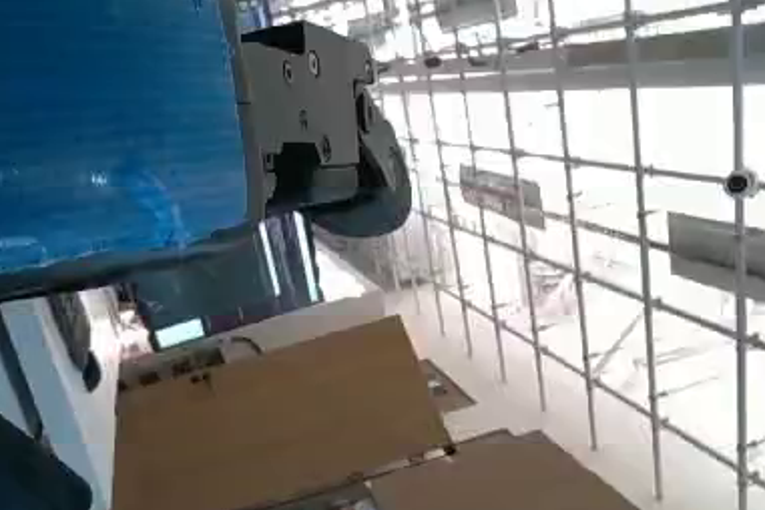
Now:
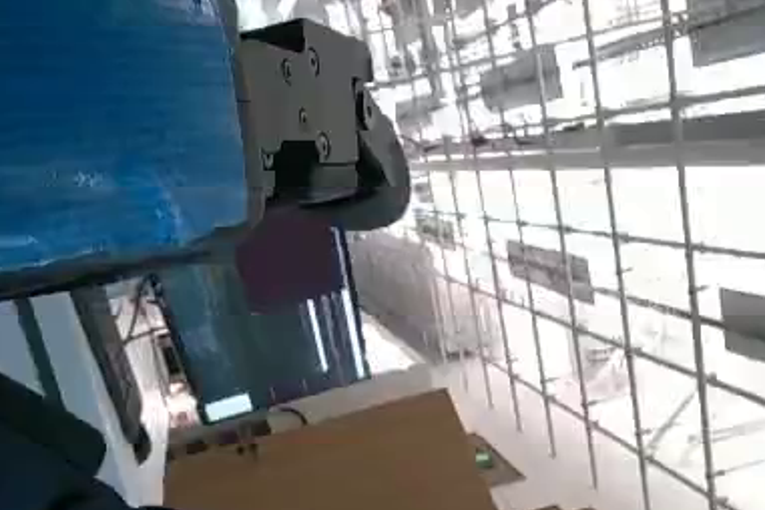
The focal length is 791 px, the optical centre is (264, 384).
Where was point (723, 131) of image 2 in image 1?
[676, 51]
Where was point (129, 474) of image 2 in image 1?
[80, 404]
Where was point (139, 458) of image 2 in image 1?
[89, 385]
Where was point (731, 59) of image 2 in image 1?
out of view
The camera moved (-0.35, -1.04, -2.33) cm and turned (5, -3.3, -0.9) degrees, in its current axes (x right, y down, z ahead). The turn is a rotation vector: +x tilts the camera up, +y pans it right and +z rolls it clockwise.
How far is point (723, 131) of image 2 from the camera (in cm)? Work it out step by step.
Match in image 1: (676, 51)
Lens distortion: small
Corrected for the turn = (676, 51) rotated by (-5, 3.3, 0.9) degrees = (726, 127)
Disparity in y = 127 - 131 = -4 px, too small to triangulate
Estimated depth ≈ 288.1 cm
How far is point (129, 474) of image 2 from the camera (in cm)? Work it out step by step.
Match in image 1: (80, 404)
Lens distortion: small
Corrected for the turn = (80, 404) rotated by (-5, 3.3, 0.9) degrees = (126, 470)
Disparity in y = 470 - 474 = -4 px, too small to triangulate
Estimated depth ≈ 119.6 cm
